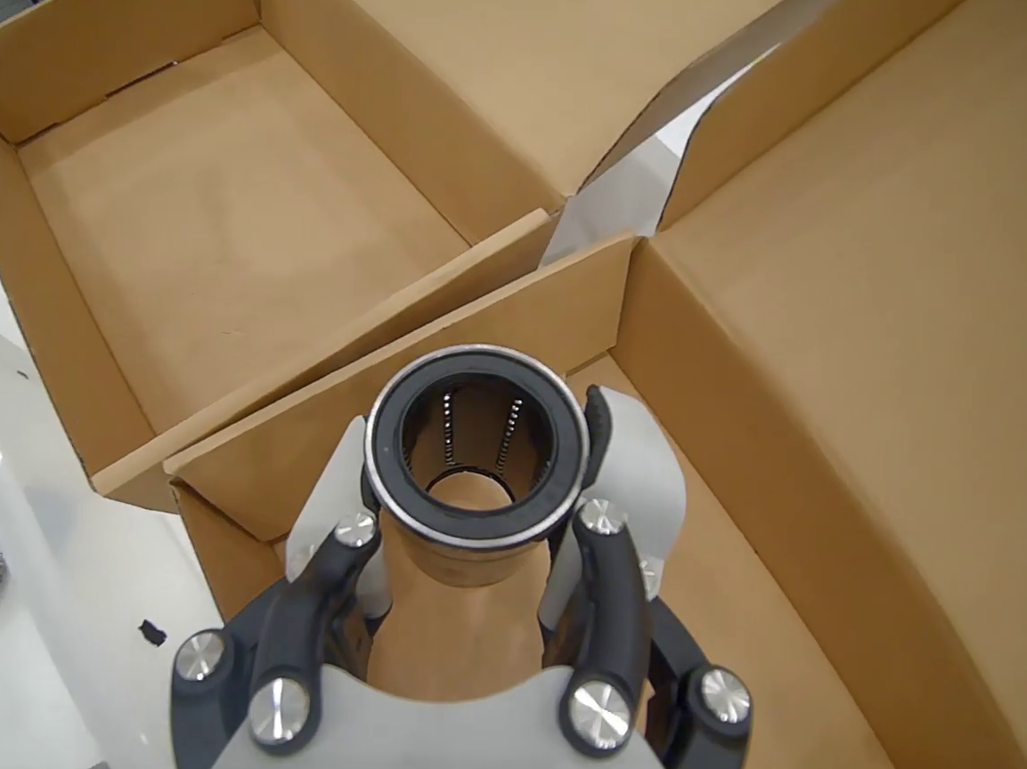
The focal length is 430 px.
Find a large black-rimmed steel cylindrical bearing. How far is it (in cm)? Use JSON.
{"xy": [475, 436], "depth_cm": 12.7}
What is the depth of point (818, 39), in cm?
11.6
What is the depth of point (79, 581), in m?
0.120
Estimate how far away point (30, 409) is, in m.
0.155
